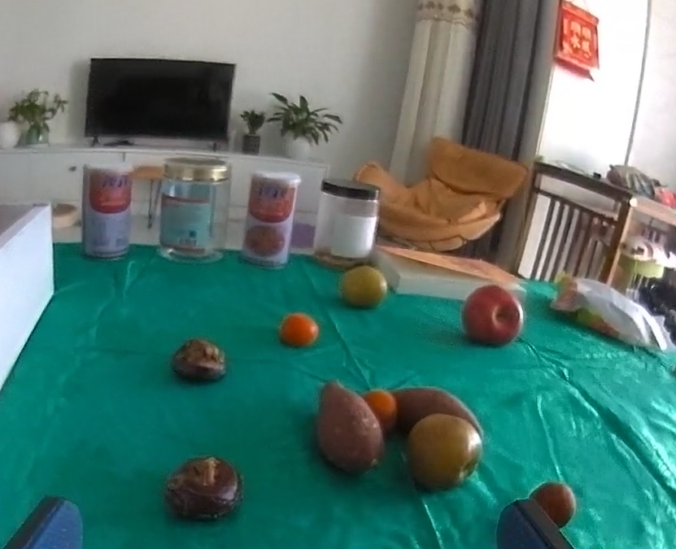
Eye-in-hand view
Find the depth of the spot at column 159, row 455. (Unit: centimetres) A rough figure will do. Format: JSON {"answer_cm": 28}
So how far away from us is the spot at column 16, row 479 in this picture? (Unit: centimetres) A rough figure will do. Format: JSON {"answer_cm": 23}
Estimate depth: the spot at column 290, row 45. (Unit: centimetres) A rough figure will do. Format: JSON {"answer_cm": 287}
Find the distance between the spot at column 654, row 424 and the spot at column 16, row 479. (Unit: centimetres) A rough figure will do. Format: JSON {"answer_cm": 57}
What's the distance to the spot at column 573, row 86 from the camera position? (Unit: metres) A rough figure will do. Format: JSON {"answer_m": 2.51}
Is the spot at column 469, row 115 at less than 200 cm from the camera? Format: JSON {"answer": false}
